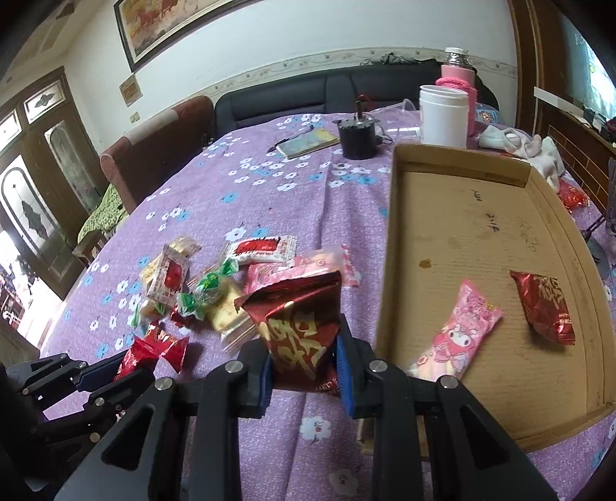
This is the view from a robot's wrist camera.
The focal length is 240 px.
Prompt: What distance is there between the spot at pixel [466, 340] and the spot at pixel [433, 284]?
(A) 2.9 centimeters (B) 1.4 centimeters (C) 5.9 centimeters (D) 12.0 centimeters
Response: (C)

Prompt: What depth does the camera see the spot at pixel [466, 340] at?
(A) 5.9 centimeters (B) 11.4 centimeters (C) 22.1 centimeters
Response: (B)

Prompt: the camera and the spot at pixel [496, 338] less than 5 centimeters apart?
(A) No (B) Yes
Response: (A)

